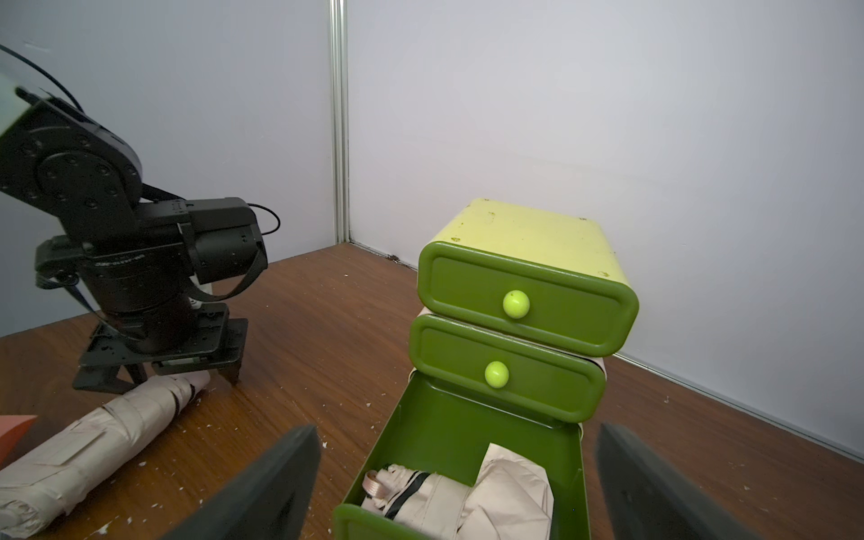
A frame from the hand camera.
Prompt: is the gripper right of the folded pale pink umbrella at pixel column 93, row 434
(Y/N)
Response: Y

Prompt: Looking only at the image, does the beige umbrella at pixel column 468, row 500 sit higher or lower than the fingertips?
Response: lower

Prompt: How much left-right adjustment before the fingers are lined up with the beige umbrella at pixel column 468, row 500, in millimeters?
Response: right 23 millimeters

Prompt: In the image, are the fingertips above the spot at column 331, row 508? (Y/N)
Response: Y

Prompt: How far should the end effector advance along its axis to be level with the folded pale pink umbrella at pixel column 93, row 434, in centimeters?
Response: 12.0 centimeters

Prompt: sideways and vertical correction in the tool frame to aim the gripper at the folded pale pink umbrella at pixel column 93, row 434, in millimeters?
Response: left 318 millimeters, down 161 millimeters

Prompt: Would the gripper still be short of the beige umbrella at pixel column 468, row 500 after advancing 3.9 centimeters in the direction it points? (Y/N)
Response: Y

